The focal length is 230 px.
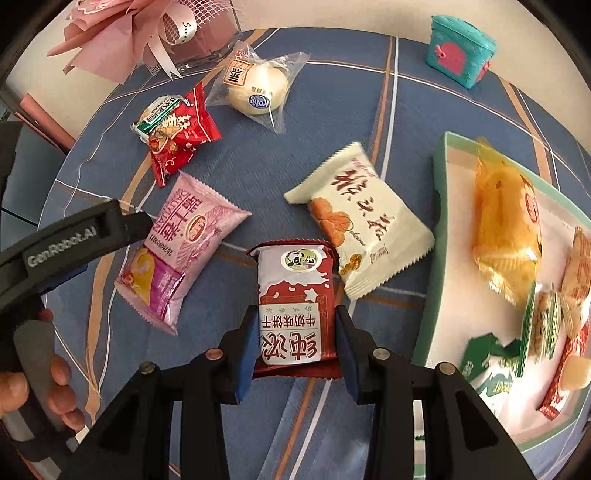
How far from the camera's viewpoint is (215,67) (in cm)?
23.1

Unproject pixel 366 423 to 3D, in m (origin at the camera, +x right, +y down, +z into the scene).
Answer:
(0.047, 0.111, 0.112)

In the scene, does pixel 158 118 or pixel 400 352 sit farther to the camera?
pixel 158 118

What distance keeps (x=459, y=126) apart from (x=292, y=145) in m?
0.17

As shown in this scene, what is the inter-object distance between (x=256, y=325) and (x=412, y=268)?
10.2cm

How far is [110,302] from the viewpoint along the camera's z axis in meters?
0.16

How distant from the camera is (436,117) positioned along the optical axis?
0.15 m

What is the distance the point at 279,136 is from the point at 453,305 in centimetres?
18.5

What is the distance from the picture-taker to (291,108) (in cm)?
18.0

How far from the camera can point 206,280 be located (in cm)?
15.3

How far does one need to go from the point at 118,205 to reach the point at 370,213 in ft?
0.44

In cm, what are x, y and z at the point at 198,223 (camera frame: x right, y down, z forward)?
(-6.2, -2.0, 13.7)

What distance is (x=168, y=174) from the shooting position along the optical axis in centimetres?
17.7

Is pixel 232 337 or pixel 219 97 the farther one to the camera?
pixel 219 97

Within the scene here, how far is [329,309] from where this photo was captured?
0.363 ft

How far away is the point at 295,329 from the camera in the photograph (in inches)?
4.21

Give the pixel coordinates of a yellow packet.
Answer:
[506,218]

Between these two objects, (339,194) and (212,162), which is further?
(212,162)

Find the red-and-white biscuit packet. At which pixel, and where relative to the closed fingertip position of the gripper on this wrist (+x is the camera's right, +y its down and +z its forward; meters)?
(296, 295), offset (0.000, -0.015, -0.015)

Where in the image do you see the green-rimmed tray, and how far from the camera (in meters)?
(438,207), 0.126 meters
